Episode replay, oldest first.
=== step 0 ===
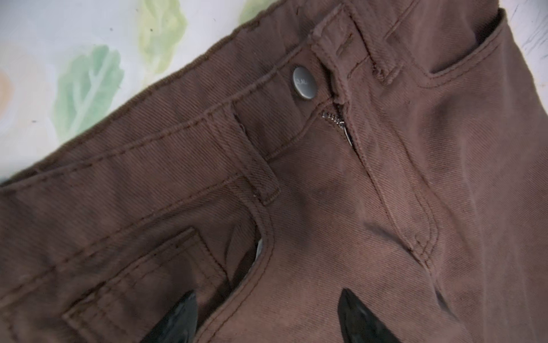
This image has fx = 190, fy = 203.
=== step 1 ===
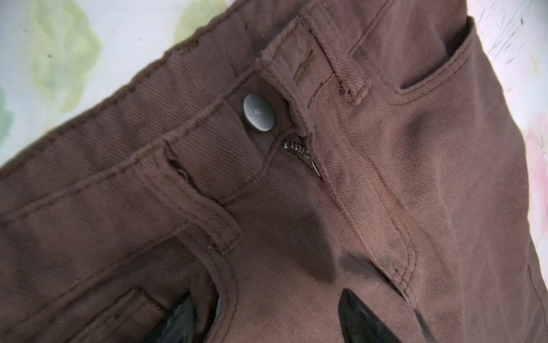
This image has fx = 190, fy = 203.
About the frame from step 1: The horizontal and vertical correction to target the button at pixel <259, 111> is 0.3 cm to the left and 7.6 cm up.
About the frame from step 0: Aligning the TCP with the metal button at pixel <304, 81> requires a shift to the right.
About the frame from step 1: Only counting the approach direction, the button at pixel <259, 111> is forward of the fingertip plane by 3.3 cm.
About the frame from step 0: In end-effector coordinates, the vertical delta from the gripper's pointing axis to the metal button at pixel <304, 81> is 8.8 cm up.
